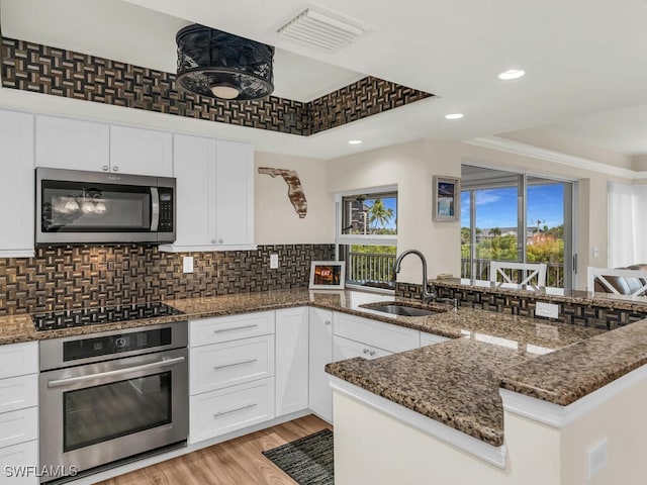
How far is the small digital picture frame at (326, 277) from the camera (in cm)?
401.2
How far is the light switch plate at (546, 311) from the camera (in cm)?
250.9
